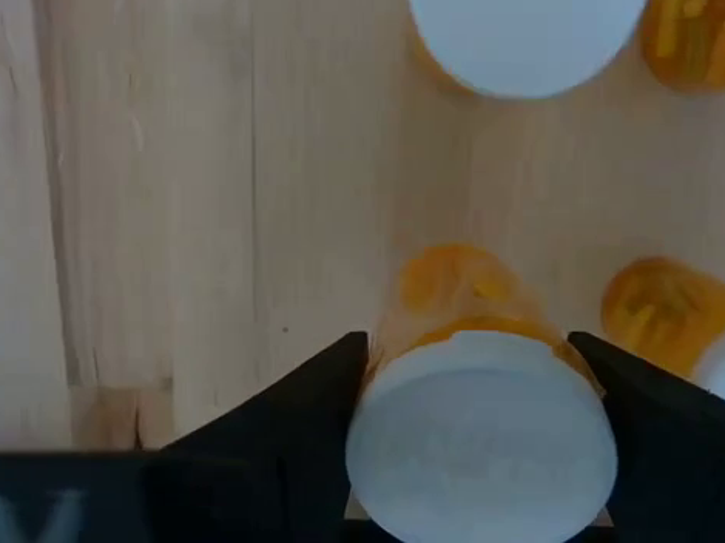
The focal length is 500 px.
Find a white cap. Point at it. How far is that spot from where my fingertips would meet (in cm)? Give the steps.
Where the fingertips would meet: pixel (473, 357), depth ≈ 11.0 cm
White cap: pixel (480, 449), depth ≈ 7.9 cm
Forward = object depth - fingertip depth = 7.9 - 11.0 = -3.1 cm
Right of the fingertips ≈ -0.2 cm
Down from the fingertips ≈ 0.9 cm
Distance = √(forward² + right² + down²) = √((-3.1)² + (-0.2)² + 0.9²) = 3.2 cm
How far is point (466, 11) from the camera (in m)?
0.091
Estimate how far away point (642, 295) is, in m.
0.179
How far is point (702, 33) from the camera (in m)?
0.147
